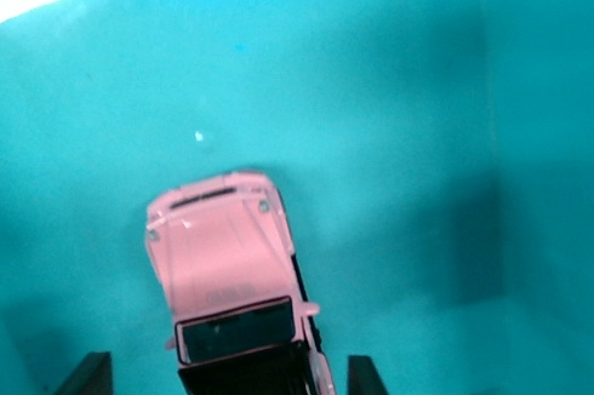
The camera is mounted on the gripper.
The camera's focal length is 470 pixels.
Question: How far forward along the tool axis does the turquoise bin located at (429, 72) sit relative to the gripper's fingertips? Roughly is fine.
Answer: 3 centimetres

Question: What left/right and up/down correction puts the turquoise bin dead ahead of the jaws? Roughly is fine.
Answer: right 7 centimetres, up 11 centimetres

Question: Tell me the distance from the camera to the pink jeep toy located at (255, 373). Roughly is fine.
Answer: 16 centimetres

